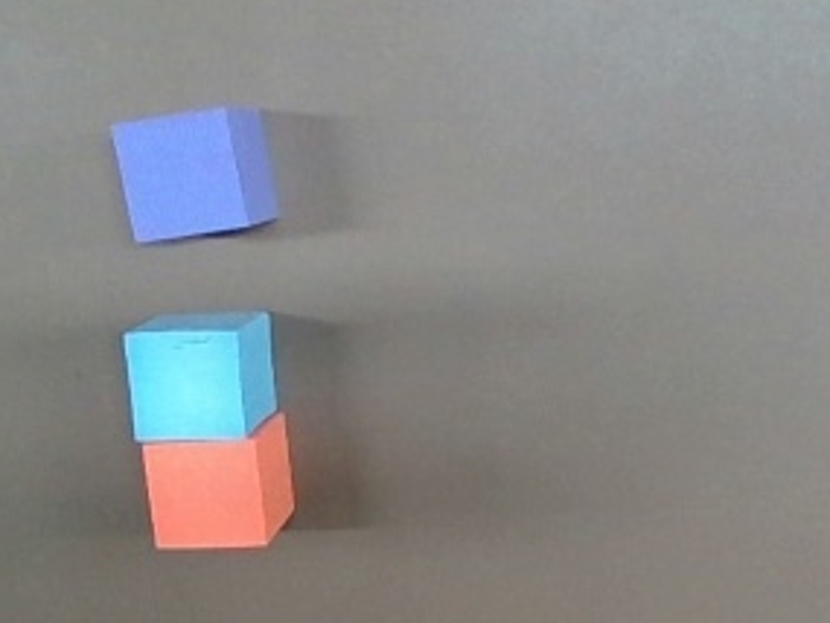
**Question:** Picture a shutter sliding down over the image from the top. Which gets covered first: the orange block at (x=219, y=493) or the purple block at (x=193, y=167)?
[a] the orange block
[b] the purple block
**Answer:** b

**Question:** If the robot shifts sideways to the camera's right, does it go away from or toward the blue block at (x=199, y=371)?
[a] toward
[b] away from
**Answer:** b

